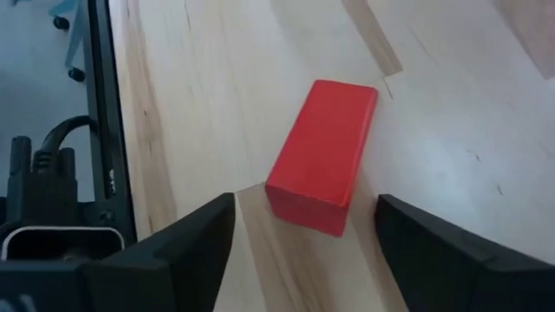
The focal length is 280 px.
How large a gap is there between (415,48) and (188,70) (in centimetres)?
10.1

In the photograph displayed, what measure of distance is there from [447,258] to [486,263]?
1.0 cm

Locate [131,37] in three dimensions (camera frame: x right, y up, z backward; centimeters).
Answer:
(-7.9, 6.4, -14.9)

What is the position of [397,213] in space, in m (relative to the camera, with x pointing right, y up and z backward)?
(0.037, -0.018, -0.090)

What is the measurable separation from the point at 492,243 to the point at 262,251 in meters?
0.070

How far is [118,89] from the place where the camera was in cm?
14.2

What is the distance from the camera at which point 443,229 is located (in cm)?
7.5

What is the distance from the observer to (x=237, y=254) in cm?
10.6

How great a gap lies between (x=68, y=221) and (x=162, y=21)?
10.7cm

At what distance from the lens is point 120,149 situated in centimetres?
13.1

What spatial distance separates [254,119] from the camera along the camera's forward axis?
119 mm

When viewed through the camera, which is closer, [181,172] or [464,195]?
[464,195]

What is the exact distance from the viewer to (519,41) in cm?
10.4

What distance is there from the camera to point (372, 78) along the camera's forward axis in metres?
0.113

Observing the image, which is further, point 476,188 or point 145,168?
point 145,168

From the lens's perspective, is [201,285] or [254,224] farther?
[254,224]

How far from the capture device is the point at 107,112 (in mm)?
138
